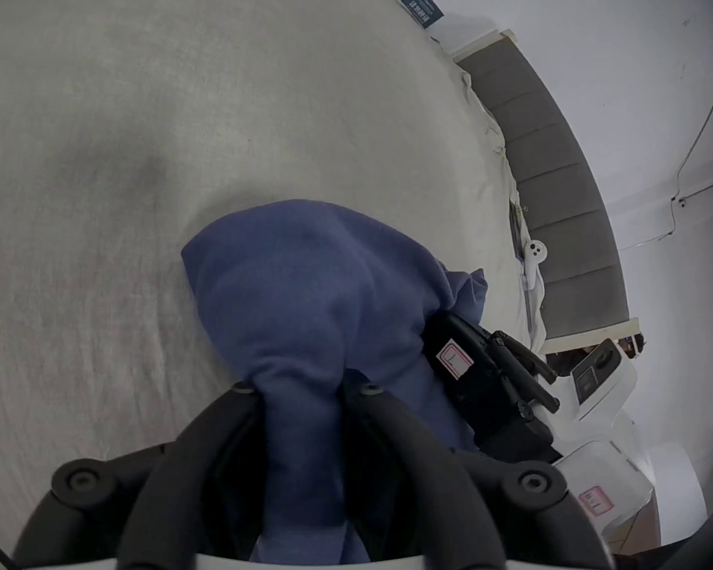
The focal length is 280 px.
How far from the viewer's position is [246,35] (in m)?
0.118

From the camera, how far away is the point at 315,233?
106 millimetres

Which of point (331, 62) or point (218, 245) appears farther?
point (331, 62)

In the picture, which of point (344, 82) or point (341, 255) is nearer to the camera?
point (341, 255)

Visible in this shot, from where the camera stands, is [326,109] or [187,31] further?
[326,109]

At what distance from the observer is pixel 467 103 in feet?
2.154

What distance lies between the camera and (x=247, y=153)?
115mm

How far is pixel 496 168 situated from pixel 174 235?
2.621 feet

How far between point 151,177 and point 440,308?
6.86 inches

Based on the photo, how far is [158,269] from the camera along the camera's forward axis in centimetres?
7.8

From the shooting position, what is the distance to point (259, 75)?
0.124 metres

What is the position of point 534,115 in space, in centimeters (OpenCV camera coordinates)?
(63.7, -54.4, 72.5)

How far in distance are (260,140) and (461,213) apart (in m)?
0.301

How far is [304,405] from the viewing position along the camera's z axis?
0.089m

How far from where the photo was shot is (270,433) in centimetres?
8.5

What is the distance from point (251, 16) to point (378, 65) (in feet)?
0.592

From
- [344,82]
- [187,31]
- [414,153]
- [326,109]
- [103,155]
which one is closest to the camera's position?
[103,155]

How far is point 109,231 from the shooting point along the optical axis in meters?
0.065

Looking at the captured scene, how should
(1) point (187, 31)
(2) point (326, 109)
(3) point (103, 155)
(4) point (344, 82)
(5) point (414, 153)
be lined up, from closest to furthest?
(3) point (103, 155), (1) point (187, 31), (2) point (326, 109), (4) point (344, 82), (5) point (414, 153)

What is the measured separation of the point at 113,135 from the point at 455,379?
21.9 cm

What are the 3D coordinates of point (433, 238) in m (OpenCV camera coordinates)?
(0.075, -0.043, 0.265)

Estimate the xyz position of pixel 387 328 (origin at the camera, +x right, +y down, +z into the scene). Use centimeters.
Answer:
(1.5, 2.2, 13.7)

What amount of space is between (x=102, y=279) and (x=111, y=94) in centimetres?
7.7
